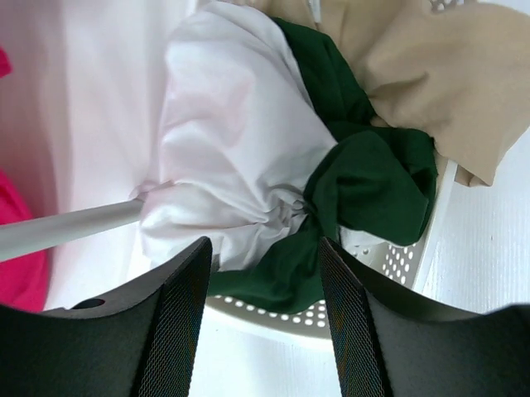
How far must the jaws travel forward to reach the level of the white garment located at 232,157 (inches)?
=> 3.4
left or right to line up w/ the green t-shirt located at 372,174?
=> right
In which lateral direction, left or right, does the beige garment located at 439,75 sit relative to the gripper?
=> right
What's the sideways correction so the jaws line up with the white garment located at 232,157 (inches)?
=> left by 1.0
